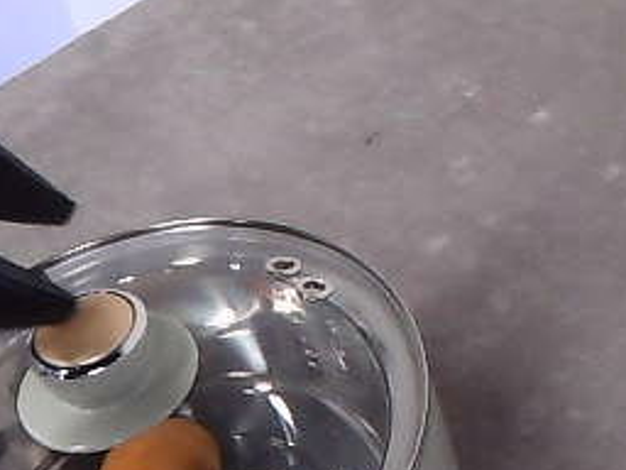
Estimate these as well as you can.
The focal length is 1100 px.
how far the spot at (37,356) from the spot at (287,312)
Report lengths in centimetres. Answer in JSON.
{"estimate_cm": 12.9}
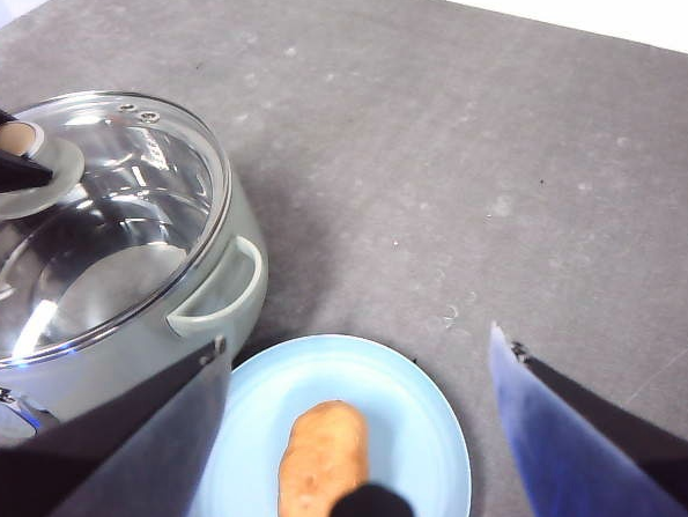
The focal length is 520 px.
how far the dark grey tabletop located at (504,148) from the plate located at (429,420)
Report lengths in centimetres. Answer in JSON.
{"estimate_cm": 31.0}
